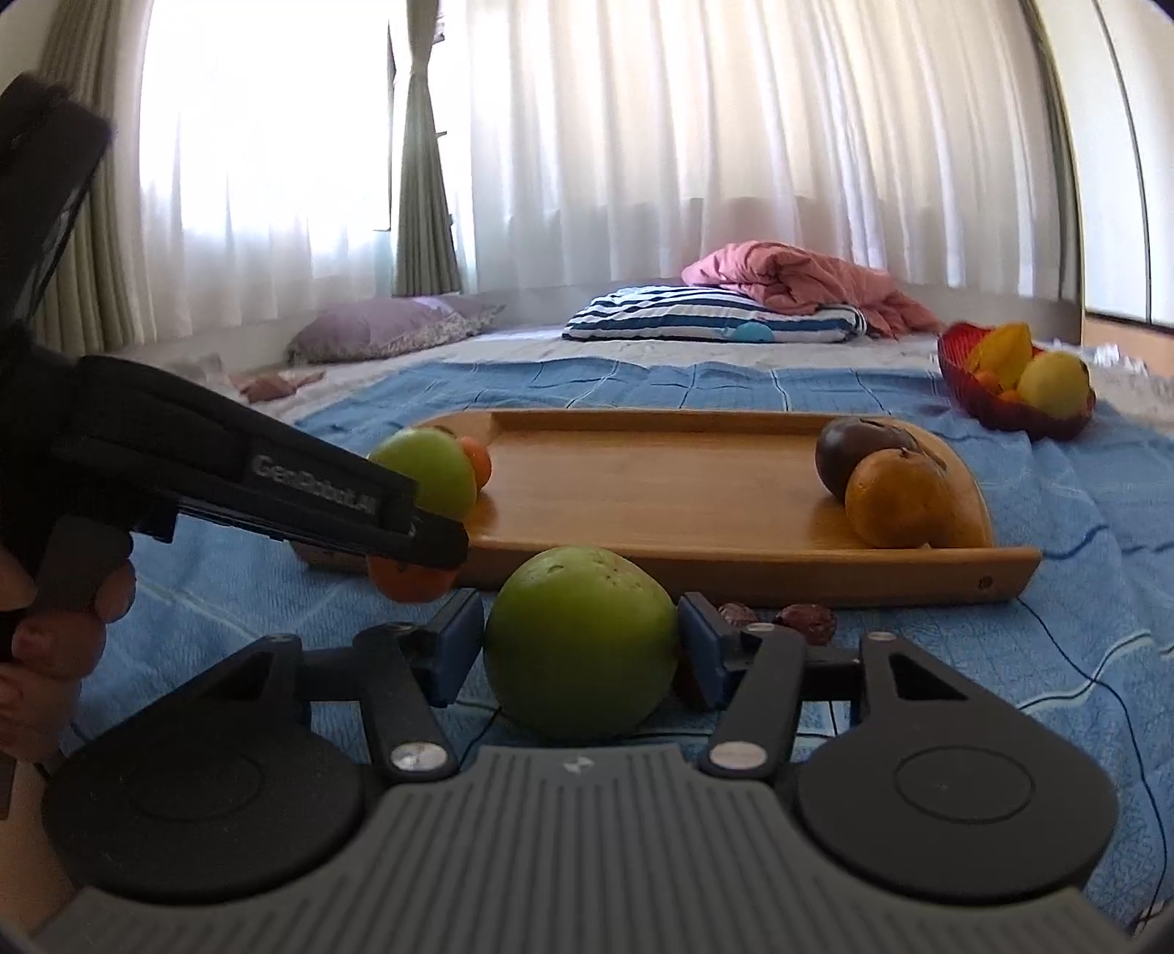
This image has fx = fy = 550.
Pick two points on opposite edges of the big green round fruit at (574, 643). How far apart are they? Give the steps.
Real span ≈ 4.5 cm
Opposite edges: (484, 643), (678, 643)
Span in the image = 678 - 484 = 194 px
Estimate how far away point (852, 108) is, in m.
1.304
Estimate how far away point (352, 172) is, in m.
1.516
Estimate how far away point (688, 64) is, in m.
1.411
